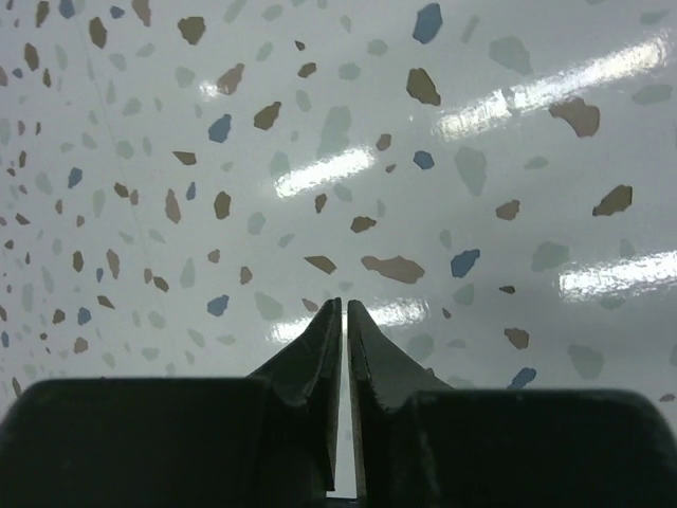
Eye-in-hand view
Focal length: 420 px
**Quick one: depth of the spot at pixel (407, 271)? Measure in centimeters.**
It's 19.7 centimeters away.

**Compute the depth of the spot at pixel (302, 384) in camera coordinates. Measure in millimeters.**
Approximately 76 millimeters.

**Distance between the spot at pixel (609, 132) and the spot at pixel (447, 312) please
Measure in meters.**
Looks like 0.097 meters.

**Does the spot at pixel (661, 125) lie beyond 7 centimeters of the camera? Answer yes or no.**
Yes

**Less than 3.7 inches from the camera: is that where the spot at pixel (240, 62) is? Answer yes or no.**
No

